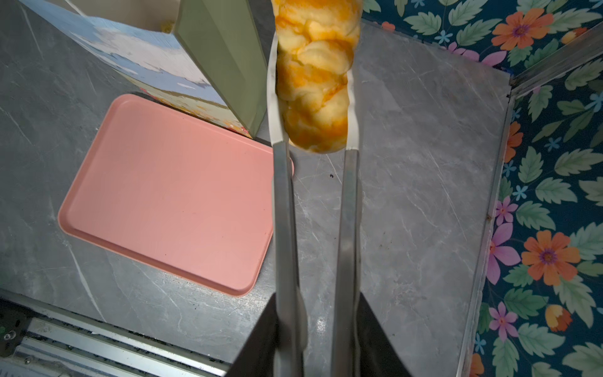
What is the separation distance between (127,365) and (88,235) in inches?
9.00

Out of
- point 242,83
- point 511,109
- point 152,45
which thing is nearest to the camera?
point 152,45

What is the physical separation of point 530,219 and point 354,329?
54.0cm

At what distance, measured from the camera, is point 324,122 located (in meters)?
0.132

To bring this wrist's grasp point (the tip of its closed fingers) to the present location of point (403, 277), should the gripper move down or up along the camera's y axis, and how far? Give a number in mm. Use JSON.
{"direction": "down", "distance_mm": 128}

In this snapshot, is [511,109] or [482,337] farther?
[511,109]

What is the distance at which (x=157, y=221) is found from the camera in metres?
0.402

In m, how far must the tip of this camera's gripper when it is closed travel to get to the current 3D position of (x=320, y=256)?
0.332

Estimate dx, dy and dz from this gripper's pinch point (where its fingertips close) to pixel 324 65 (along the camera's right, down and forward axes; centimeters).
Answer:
(0.6, -11.5, 3.1)

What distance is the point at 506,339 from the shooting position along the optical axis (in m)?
0.400

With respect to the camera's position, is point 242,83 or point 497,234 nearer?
point 242,83

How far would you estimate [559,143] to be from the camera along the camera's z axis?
0.408 m

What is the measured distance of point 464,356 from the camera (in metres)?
0.410

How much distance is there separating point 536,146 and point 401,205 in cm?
32.0

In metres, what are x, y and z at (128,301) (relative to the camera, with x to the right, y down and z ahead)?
(-0.344, 0.206, 0.387)

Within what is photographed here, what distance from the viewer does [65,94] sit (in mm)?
423

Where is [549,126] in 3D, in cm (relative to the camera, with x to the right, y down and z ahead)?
(48.3, -10.8, 43.6)

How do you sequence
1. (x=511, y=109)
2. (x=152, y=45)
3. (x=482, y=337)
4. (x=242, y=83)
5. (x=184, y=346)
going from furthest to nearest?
(x=511, y=109) > (x=482, y=337) > (x=184, y=346) > (x=242, y=83) > (x=152, y=45)

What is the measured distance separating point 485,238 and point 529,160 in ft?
0.611

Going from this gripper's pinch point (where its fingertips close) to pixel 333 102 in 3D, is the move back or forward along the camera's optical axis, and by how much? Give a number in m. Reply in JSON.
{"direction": "forward", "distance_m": 0.036}

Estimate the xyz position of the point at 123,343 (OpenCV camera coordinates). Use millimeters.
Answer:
(-350, 274, 382)

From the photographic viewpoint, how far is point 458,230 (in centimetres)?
43.7

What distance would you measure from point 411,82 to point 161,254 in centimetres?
60.7

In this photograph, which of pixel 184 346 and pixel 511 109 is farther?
pixel 511 109

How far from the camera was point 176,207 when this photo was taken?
40.7 cm

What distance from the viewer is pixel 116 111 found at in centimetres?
42.0

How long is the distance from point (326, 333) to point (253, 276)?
0.170 metres
